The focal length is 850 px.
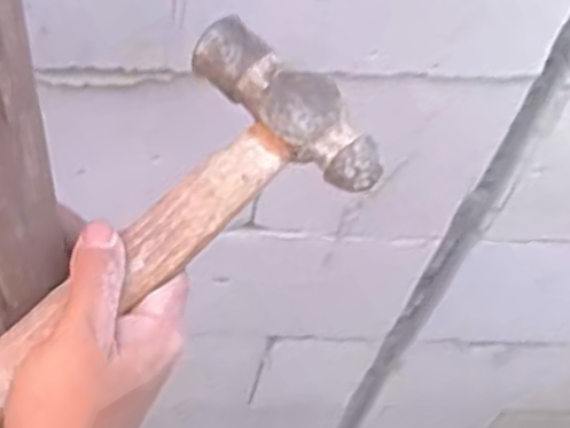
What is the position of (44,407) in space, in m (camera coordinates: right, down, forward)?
(-0.102, 0.082, 0.343)

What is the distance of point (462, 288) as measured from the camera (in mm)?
879

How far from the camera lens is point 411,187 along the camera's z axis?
0.709 meters

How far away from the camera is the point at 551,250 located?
0.820 meters

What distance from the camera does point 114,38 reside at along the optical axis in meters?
0.537

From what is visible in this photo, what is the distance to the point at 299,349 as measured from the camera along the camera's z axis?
941 millimetres

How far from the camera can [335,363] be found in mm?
973

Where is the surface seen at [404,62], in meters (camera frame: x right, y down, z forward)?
(0.073, -0.098, 0.586)

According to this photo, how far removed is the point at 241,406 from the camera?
1.072 metres

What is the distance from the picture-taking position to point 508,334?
953mm

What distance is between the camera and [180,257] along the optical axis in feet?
1.296
